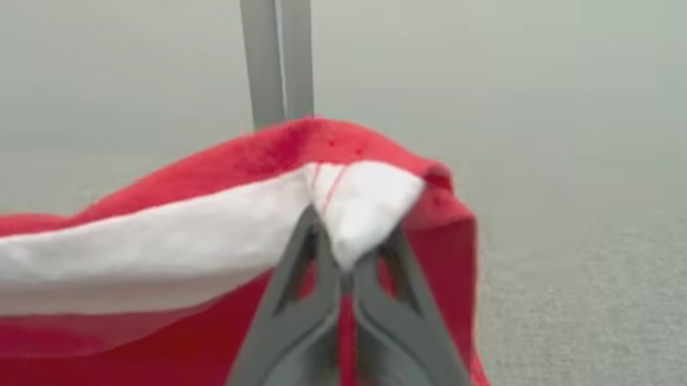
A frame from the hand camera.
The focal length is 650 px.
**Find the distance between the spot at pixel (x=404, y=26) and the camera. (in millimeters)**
687

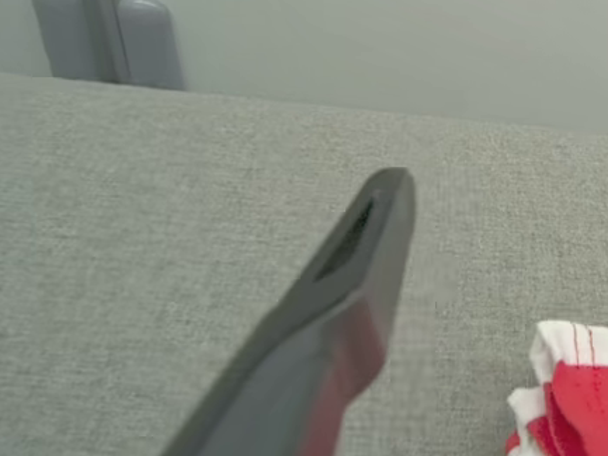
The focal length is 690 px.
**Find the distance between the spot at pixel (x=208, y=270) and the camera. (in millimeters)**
265

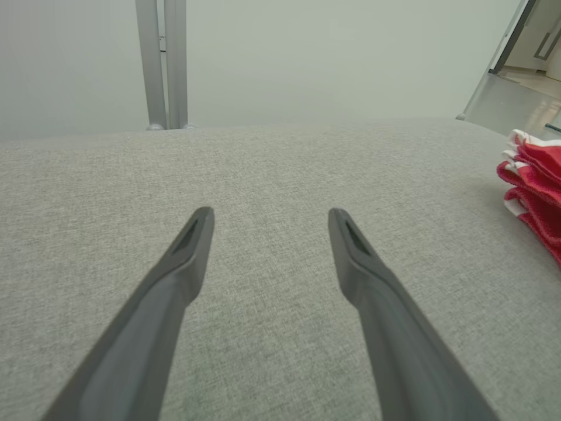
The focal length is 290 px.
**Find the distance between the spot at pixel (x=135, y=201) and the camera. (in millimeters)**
188

